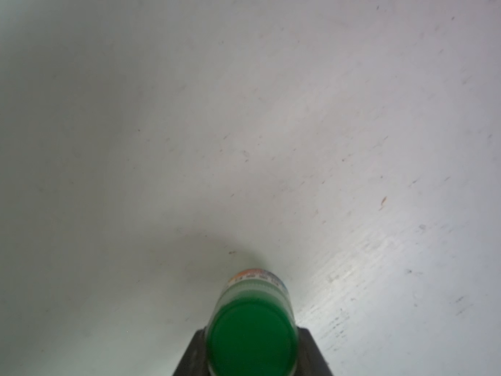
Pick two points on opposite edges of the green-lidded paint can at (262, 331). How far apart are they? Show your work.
Real span ≈ 3.1 cm
Edges: (206, 337), (296, 329)
Span in the image = √((296 - 206)² + (337 - 329)²) = 90 px
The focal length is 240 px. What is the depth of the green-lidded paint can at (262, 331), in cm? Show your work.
Depth = focal length · real span / span in the image = 240 · 3.1 / 90 = 8.3 cm
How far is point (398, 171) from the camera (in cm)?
12.2
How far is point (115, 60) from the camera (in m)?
0.12
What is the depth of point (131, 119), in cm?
12.7
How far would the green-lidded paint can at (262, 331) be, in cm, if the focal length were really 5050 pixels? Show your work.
Depth = focal length · real span / span in the image = 5050 · 3.1 / 90 = 173.9 cm
